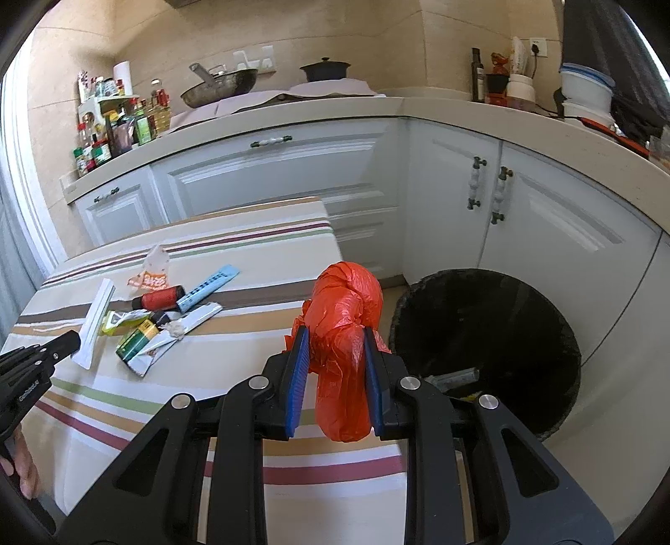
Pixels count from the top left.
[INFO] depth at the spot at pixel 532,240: 14.3 inches
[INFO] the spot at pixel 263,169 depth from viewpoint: 27.7 inches
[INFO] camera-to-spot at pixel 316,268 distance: 11.1 inches
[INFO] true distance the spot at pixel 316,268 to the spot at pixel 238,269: 3.7 inches
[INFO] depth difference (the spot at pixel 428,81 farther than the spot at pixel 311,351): 21.7 inches
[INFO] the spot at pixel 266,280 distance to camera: 10.8 inches
